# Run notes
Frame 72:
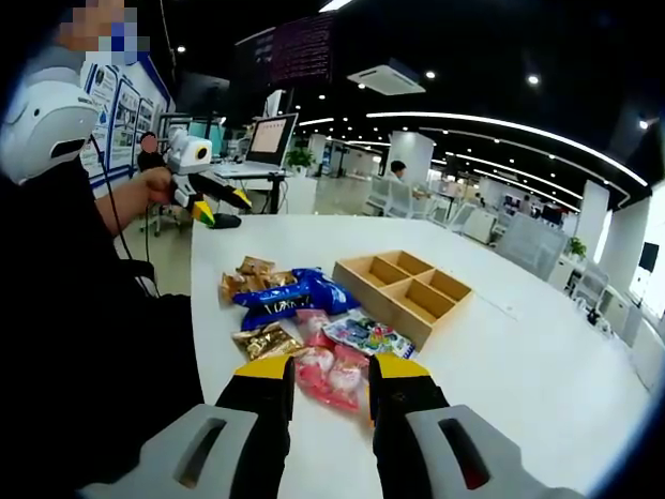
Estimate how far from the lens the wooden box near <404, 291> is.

384 mm

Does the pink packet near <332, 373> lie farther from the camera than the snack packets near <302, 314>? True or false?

false

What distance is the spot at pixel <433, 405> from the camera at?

59 mm

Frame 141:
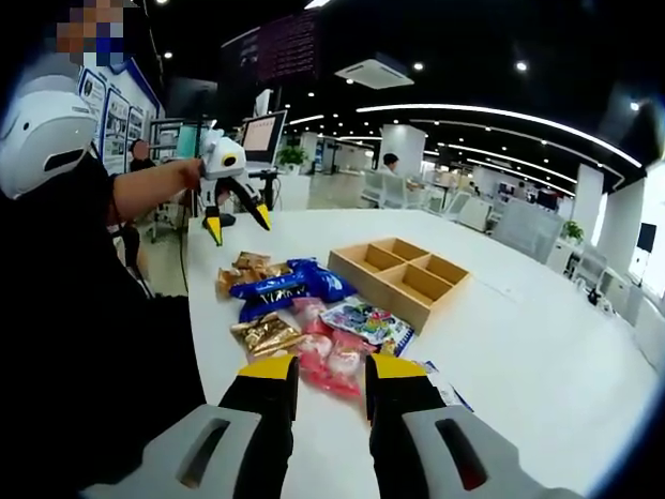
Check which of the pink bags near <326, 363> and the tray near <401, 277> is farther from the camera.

the tray

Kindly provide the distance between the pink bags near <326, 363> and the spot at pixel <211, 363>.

122 mm

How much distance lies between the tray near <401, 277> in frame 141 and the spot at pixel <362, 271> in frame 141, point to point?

92 mm

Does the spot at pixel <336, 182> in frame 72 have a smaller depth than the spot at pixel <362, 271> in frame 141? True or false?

false

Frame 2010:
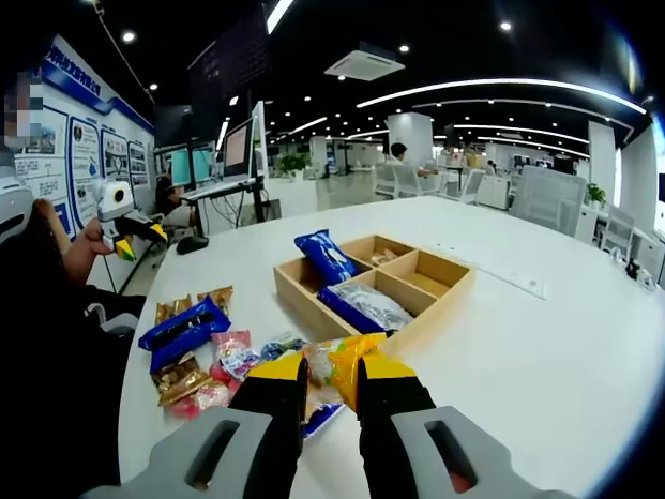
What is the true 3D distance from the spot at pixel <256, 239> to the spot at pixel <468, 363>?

537 mm

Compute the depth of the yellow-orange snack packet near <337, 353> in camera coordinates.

100 mm

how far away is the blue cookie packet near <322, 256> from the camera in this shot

301 mm

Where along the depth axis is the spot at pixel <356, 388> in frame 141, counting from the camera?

182 mm

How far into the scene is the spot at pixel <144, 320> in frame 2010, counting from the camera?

250 mm

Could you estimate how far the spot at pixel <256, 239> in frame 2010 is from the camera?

570 mm

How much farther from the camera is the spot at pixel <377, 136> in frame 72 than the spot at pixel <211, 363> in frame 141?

4787 mm

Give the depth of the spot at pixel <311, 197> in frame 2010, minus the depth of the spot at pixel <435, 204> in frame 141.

-1256 mm

